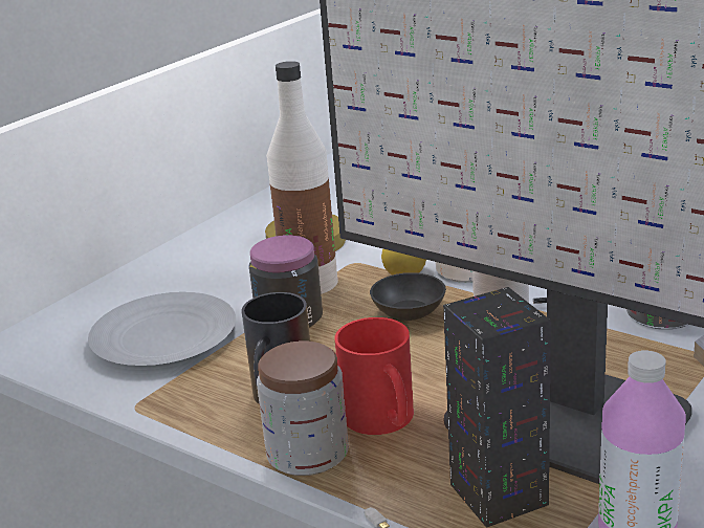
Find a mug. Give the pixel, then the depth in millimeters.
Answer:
[375, 374], 1069 millimeters

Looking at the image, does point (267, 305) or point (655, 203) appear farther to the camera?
point (267, 305)

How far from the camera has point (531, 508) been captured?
97.3 cm

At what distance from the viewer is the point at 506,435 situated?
92.4 centimetres

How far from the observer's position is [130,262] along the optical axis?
5.003 feet

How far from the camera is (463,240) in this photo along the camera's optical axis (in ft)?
3.56

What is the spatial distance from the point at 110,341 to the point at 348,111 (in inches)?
17.08

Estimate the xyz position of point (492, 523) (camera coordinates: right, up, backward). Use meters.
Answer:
(0.128, -0.236, -0.960)

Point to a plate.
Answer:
(161, 328)

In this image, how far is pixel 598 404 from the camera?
3.584 ft

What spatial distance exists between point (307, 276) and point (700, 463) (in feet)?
1.65

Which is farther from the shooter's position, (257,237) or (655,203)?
(257,237)

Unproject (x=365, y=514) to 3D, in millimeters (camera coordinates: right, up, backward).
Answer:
(12, -235, -987)

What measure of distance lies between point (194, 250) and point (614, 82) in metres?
0.79

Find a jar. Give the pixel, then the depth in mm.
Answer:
(302, 408), 1007 mm

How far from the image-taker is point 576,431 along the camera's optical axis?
106.5cm

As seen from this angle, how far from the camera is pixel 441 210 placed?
1.09m

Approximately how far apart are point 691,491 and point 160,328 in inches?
26.50

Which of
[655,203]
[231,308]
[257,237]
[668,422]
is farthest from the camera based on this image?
[257,237]

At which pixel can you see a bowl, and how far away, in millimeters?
[408,295], 1356 millimeters

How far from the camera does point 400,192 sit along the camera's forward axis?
1109 millimetres
